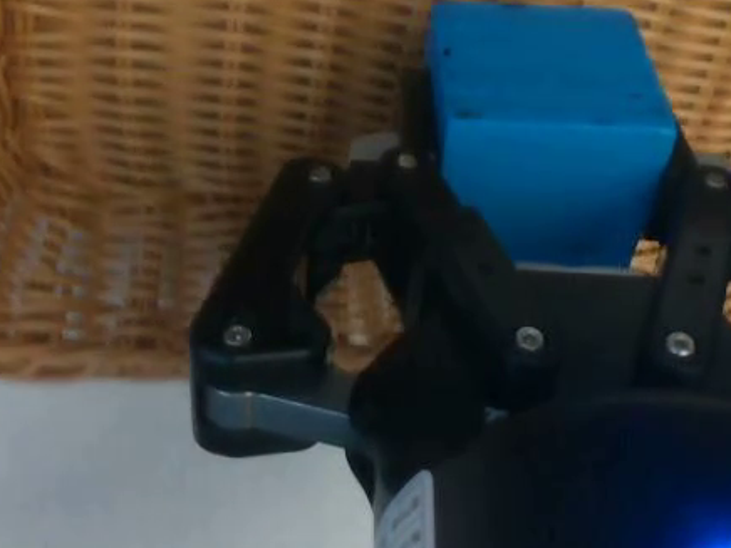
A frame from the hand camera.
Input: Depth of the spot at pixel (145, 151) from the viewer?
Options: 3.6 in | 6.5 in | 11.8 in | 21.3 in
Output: 11.8 in
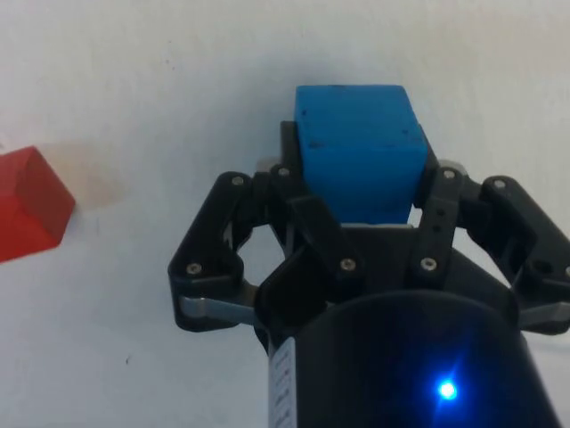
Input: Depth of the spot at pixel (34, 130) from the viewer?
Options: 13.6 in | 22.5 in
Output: 13.6 in
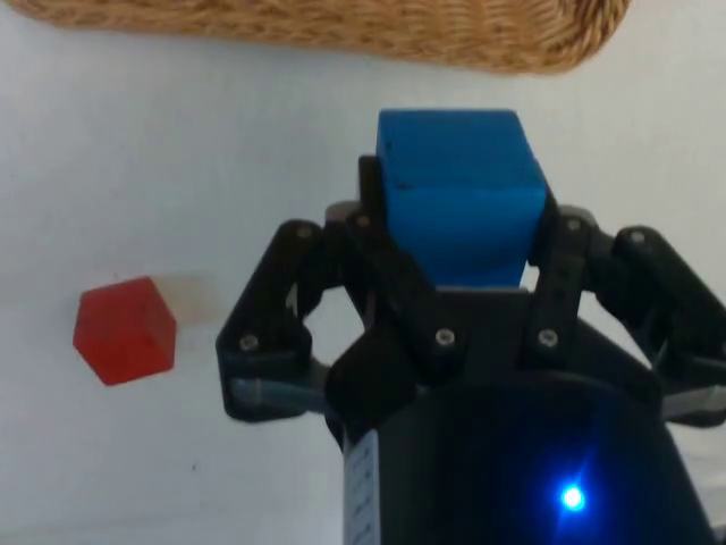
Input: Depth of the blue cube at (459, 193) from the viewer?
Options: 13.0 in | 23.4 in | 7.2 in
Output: 7.2 in
